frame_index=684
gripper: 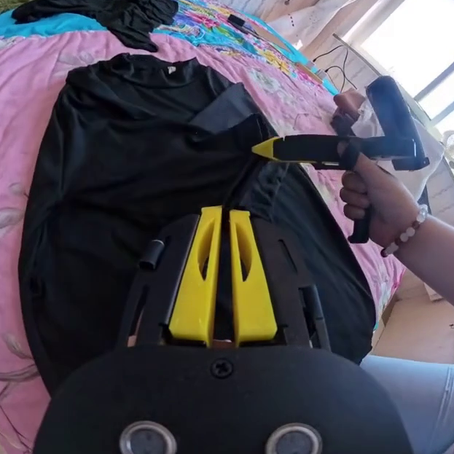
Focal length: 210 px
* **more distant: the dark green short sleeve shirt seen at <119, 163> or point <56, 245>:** the dark green short sleeve shirt seen at <119, 163>
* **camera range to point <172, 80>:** 13.6 in
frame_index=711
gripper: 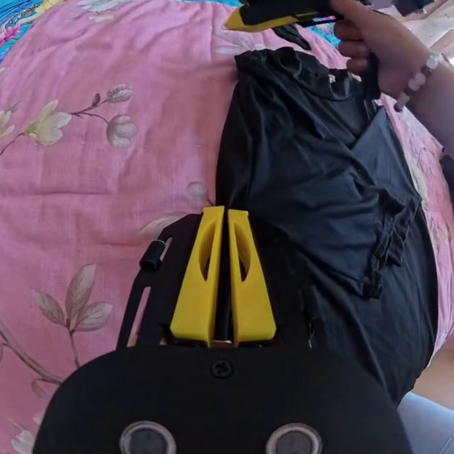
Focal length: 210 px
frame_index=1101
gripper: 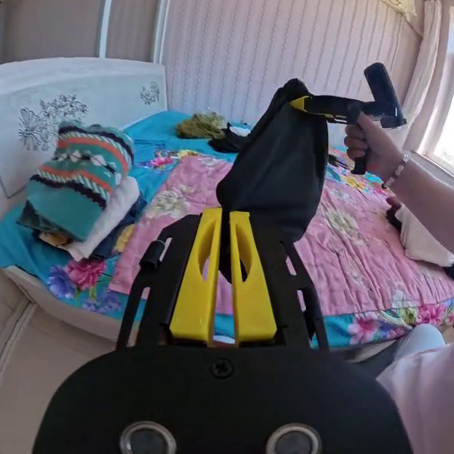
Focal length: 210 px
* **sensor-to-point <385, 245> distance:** 33.0 in
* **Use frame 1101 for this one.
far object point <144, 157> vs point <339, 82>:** point <339, 82>
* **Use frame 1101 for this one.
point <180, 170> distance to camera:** 42.0 in
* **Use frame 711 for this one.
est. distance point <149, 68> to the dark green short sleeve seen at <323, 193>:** 11.5 in
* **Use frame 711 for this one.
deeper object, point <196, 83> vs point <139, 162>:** point <196, 83>
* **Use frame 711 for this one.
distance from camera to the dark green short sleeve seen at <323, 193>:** 10.1 in
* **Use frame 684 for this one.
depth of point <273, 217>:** 13.2 in
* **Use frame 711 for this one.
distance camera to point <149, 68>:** 8.2 in
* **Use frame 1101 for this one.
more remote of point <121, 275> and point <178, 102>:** point <178, 102>
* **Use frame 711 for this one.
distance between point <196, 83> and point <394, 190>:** 16.3 in
